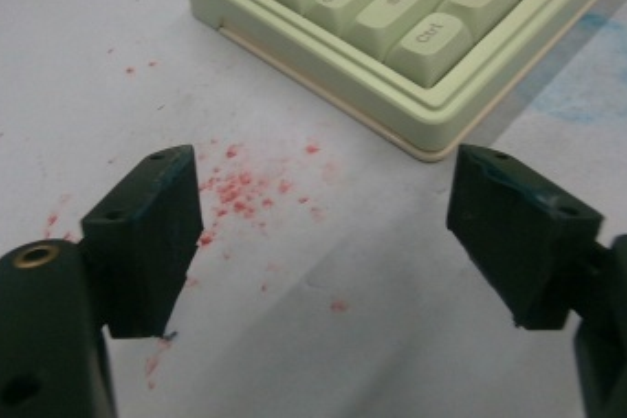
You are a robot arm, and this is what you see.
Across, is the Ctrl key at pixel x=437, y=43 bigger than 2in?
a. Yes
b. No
b
